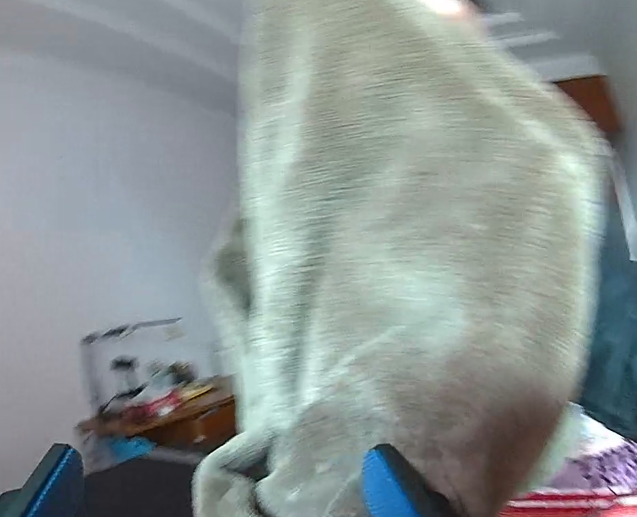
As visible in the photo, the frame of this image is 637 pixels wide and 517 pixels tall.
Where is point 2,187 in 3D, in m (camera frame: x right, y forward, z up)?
(-1.476, 1.588, 0.426)

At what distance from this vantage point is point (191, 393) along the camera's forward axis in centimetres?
206.7

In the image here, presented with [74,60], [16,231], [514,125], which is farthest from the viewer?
[74,60]

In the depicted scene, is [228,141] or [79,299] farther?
[228,141]

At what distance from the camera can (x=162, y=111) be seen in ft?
9.218

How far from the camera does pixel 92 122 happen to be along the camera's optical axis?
7.186ft

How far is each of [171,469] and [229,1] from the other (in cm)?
243.5

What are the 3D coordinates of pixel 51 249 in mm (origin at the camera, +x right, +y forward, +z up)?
(-1303, 1777, 92)

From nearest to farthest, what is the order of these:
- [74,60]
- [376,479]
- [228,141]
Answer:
1. [376,479]
2. [74,60]
3. [228,141]

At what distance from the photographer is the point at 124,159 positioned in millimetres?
2358

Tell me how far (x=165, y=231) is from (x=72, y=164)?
76.6cm

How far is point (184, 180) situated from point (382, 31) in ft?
9.534

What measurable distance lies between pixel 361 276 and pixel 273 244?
0.035 meters

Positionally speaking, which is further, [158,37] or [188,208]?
[188,208]

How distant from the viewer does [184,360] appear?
2442 mm

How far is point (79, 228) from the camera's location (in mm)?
1961

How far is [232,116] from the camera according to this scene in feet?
12.006

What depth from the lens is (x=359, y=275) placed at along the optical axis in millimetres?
144

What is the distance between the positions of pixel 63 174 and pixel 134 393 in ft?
4.151

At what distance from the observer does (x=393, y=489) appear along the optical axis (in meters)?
0.088

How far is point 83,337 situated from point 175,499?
1.506 meters

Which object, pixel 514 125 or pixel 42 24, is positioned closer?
pixel 514 125

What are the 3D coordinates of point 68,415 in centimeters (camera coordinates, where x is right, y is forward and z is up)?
(-118.3, 163.4, -73.2)
